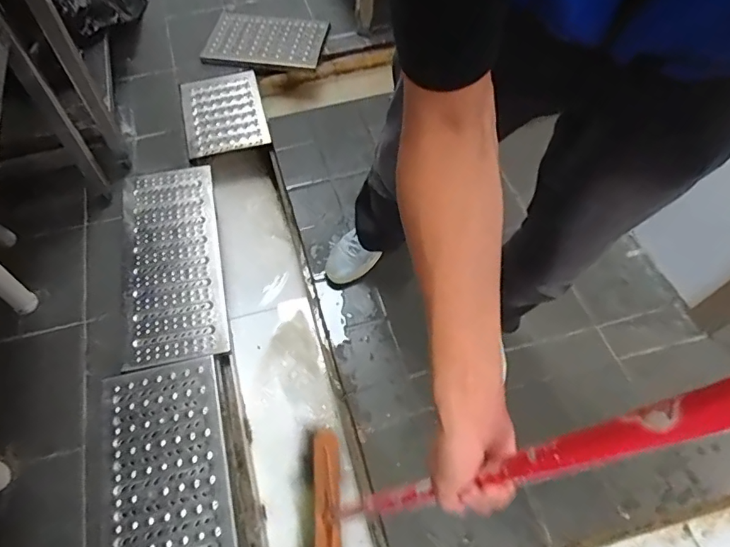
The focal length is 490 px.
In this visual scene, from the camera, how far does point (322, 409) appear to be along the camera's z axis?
112.3cm

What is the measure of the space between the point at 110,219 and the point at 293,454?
745 mm

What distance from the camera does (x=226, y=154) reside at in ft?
4.45

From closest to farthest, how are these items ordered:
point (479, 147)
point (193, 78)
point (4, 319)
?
point (479, 147) < point (4, 319) < point (193, 78)

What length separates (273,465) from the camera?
3.427 ft

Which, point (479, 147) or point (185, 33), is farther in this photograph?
point (185, 33)

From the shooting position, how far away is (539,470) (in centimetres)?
34.7

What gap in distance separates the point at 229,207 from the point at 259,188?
0.13 metres

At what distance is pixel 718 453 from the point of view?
998 millimetres

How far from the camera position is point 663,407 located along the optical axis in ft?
0.85

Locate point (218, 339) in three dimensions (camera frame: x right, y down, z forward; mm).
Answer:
(-326, 148, 1069)

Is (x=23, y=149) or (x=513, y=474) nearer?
(x=513, y=474)

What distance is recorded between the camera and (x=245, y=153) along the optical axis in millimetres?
1384

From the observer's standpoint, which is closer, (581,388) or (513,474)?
(513,474)

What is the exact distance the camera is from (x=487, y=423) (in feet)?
1.33

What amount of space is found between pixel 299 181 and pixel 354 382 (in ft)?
1.83

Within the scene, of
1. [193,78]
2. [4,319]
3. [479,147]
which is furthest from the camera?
[193,78]

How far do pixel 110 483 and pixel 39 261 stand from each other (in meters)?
0.59

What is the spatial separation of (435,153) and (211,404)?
0.81 metres

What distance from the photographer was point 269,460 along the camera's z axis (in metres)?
1.04

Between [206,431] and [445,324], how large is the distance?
0.74 metres

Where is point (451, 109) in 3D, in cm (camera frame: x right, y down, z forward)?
(5.8, -11.2, 34.0)

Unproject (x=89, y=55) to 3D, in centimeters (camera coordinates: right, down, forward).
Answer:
(-72.7, -57.8, 124.1)
